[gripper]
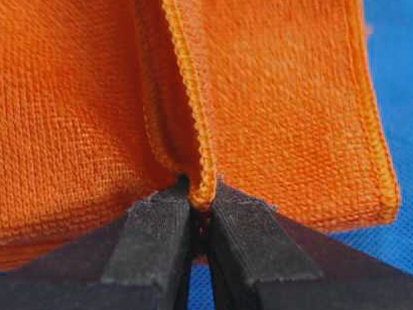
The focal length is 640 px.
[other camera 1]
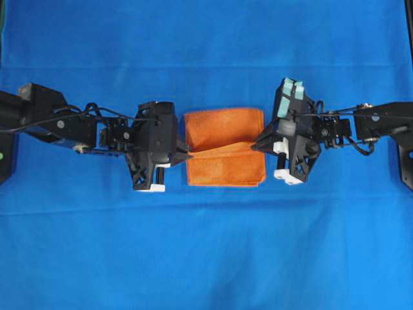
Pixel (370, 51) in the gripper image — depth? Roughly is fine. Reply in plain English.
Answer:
It's about 8 in away.
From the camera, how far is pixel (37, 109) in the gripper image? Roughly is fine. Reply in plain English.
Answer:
Somewhere near 7 in.
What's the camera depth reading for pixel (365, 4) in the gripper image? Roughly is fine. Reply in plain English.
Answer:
Approximately 8 in.
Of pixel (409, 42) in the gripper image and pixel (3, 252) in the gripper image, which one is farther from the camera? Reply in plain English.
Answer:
Pixel (409, 42) in the gripper image is the farther one.
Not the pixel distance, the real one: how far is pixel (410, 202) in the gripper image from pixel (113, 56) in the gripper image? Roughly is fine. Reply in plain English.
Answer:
Close to 4 in.
